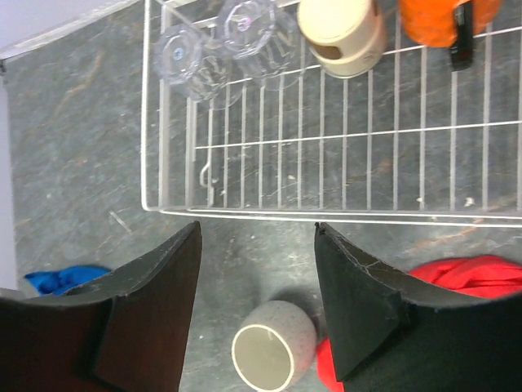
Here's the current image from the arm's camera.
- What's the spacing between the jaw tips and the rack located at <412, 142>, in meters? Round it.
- 0.29 meters
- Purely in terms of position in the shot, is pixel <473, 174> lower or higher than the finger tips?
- higher
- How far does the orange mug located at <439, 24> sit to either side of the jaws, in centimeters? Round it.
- right: 16 centimeters
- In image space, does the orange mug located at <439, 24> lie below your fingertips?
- no
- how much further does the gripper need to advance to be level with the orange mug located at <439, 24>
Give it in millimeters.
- 206 millimeters
